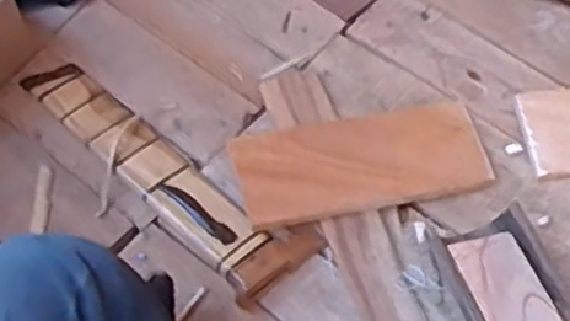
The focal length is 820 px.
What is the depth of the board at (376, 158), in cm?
77.5
